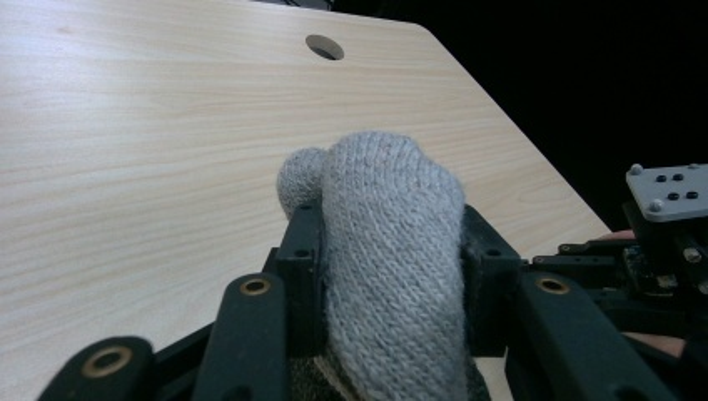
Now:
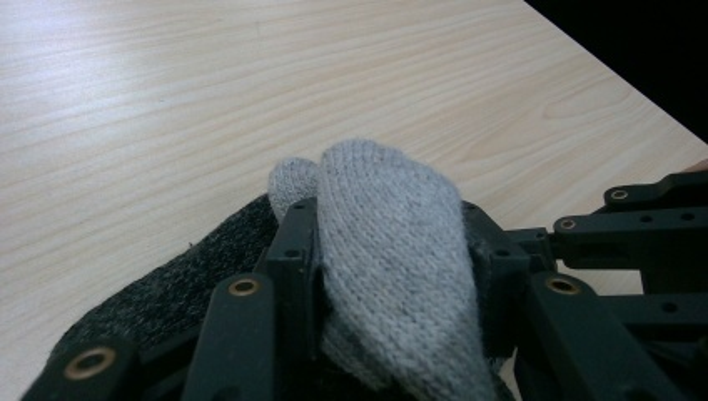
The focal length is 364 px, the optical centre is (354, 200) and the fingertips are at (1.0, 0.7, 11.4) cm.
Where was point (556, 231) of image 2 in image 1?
[533, 263]
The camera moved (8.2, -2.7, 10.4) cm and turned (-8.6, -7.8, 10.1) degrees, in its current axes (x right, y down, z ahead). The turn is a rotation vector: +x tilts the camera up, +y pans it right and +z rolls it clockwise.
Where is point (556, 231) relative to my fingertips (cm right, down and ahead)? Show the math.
Same point in image 1: (533, 263)
Lens distortion: small
Corrected for the turn = (533, 263) rotated by (8.6, 7.8, -10.1) degrees = (602, 172)
Shift in y = 172 - 231 = -59 px
Pixels from centre = 172 - 200 = -28 px
Depth = (focal length * move down - pixels from centre * move ahead) / shift = (364 * (-2.7) - (-28) * 10.4) / (-59) = (-982.8 - (-291.2)) / (-59) = -691.6 / (-59) = 11.7 cm
Right of the camera = (x - centre x) * depth / focal length = (556 - 354) * 11.7 / 364 = 6.5 cm
Down from the camera = (y - centre y) * depth / focal length = (231 - 200) * 11.7 / 364 = 1.0 cm
Offset = (right, down, depth) - fingertips = (6.5, 1.0, 11.7) - (1.0, 0.7, 11.4) = (5.5, 0.3, 0.3) cm
Is that point where the fingertips would close? no
